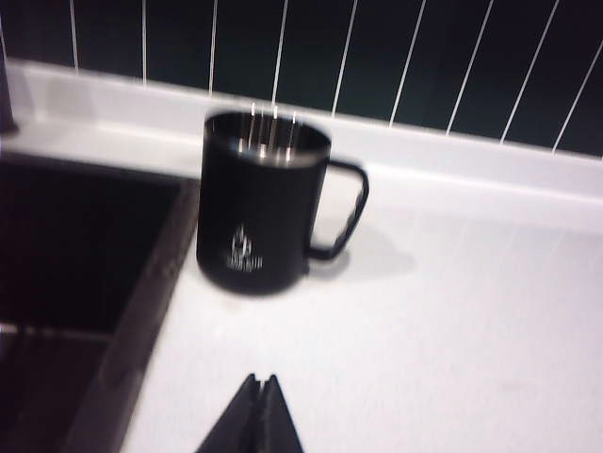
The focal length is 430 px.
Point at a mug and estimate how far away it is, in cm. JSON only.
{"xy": [267, 162], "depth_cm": 24.8}
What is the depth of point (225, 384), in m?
0.240
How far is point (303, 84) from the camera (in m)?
0.527
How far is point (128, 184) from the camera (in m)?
0.409
